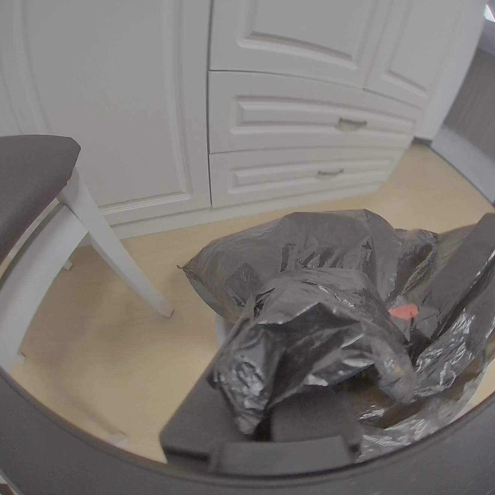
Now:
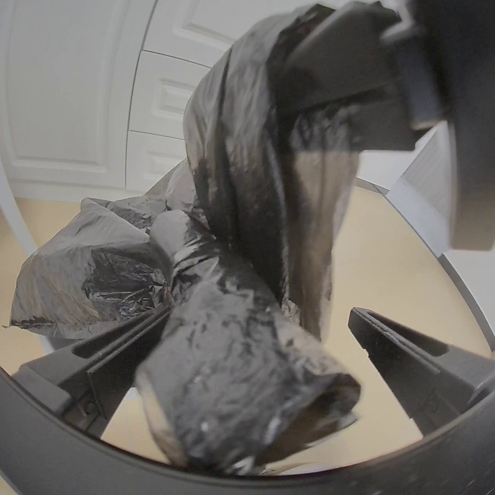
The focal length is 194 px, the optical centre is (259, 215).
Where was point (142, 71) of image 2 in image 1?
[214, 92]
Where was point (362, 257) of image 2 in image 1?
[428, 218]
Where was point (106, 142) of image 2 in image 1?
[188, 170]
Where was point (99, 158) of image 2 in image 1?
[183, 187]
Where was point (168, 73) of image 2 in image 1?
[241, 89]
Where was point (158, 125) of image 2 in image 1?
[239, 142]
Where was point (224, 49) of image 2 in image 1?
[291, 53]
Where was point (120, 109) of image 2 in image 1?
[197, 136]
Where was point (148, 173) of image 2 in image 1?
[233, 188]
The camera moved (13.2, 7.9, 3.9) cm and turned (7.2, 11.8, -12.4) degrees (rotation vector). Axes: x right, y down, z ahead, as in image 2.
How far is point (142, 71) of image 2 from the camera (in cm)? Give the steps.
Match in image 1: (214, 92)
Lens distortion: too large to triangulate
Depth by eye ≈ 30.4 cm
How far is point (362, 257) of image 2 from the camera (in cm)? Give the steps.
Match in image 1: (428, 218)
Lens distortion: too large to triangulate
Depth by eye ≈ 92.0 cm
